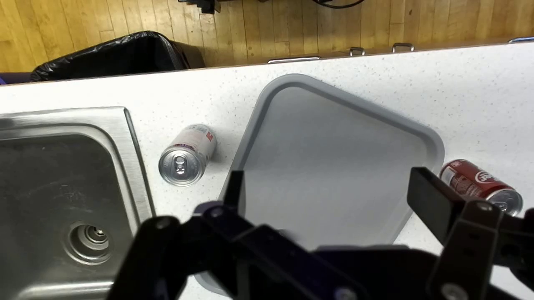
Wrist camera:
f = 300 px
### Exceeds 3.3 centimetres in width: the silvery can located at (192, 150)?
Yes

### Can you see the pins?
No

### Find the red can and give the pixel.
(471, 181)

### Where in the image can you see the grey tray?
(333, 146)

